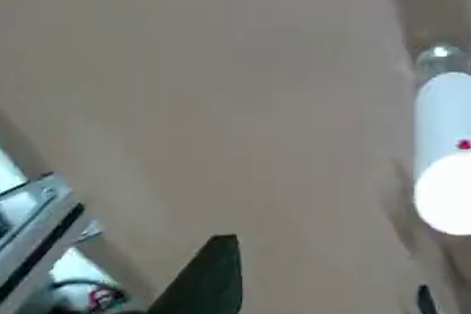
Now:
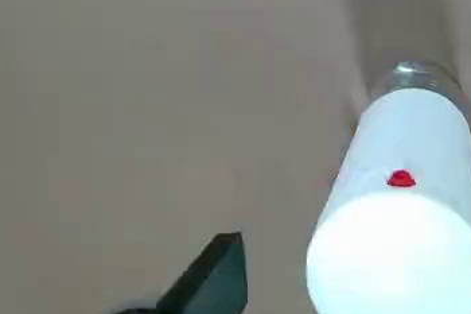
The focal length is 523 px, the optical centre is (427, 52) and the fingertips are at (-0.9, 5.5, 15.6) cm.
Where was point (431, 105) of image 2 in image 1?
[468, 85]
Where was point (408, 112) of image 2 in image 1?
[455, 92]
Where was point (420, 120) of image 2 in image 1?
[464, 98]
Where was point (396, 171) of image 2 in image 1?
[461, 140]
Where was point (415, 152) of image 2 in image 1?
[467, 124]
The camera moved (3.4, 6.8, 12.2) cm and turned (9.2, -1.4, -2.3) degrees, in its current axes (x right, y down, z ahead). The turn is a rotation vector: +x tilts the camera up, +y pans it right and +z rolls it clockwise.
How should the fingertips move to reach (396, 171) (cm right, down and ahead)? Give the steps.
Same point in image 1: (461, 140)
Lens distortion: small
Corrected for the turn = (461, 140) rotated by (-9.2, 1.4, 2.3) degrees = (470, 231)
Shift in x = 470 − 396 = 74 px
Pixels from centre = 470 − 427 = 43 px
Depth = (focal length × move right − pixels from centre × move ahead) ÷ shift = (523 × 3.4 − 43 × 12.2) ÷ 74 = (1778.2 − 524.6) ÷ 74 = 1253.6 ÷ 74 = 16.9 cm
Right of the camera = (x − centre x) × depth ÷ focal length = (396 − 427) × 16.9 ÷ 523 = -1.0 cm
Down from the camera = (y − centre y) × depth ÷ focal length = (171 − 52) × 16.9 ÷ 523 = 3.8 cm
From the fingertips = (right, down, depth) − fingertips = (-1.0, 3.8, 16.9) − (-0.9, 5.5, 15.6) = (-0.1, -1.7, 1.3) cm
Is that point where the fingertips would close? no
